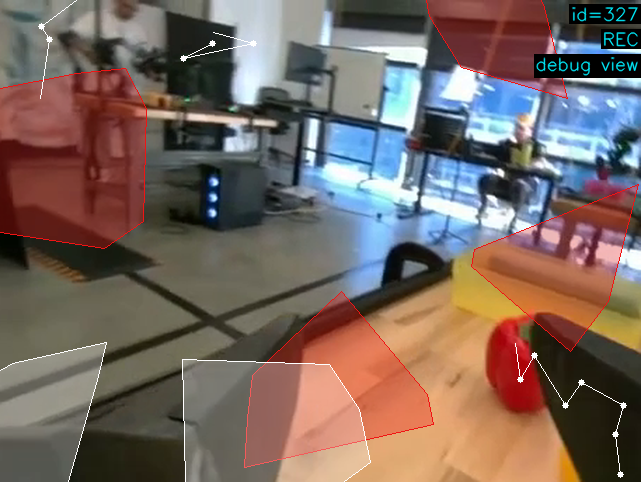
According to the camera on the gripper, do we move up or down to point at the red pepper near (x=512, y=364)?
Down.
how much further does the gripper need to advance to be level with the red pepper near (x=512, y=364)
25.5 centimetres.
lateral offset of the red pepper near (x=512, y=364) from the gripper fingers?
11.2 centimetres to the right.
